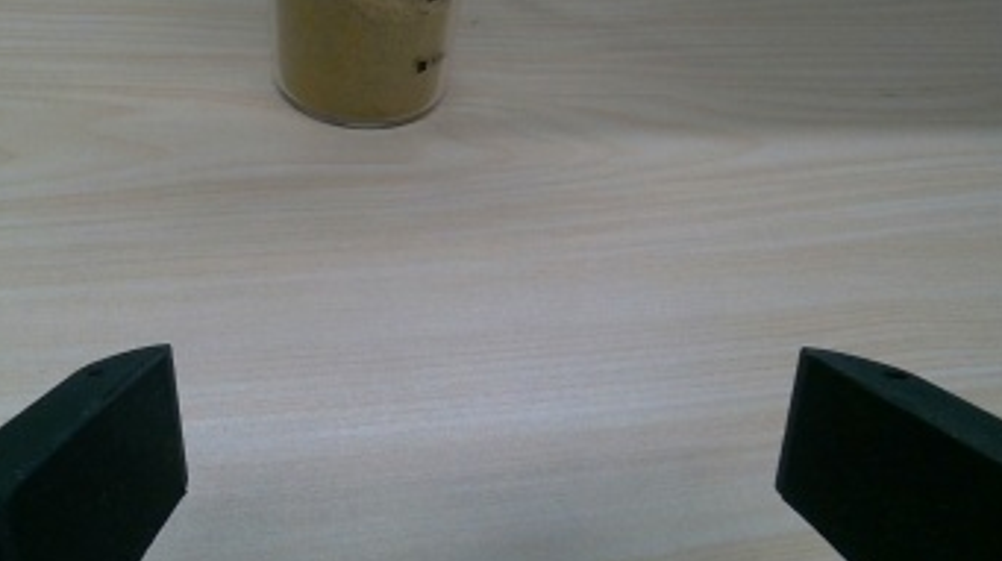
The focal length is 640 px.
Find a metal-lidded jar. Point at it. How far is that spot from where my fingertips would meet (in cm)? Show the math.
Where the fingertips would meet: at (474, 363), depth ≈ 11.4 cm
Metal-lidded jar: at (365, 45), depth ≈ 26.2 cm
Forward = object depth - fingertip depth = 26.2 - 11.4 = 14.8 cm
Right of the fingertips ≈ -3.2 cm
Down from the fingertips ≈ -12.1 cm
Total distance = sqrt(forward^2 + right^2 + down^2) = sqrt(14.8^2 + (-3.2)^2 + (-12.1)^2) = 19.4 cm
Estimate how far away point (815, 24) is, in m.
0.413
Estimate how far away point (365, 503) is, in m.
0.177
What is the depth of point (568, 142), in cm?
29.4
